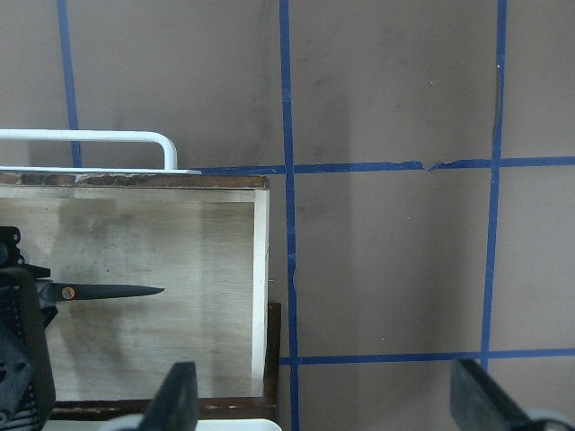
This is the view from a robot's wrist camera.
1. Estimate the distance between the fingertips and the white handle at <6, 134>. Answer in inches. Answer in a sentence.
From the fingertips, the distance to the white handle at <6, 134> comes to 12.5 inches.
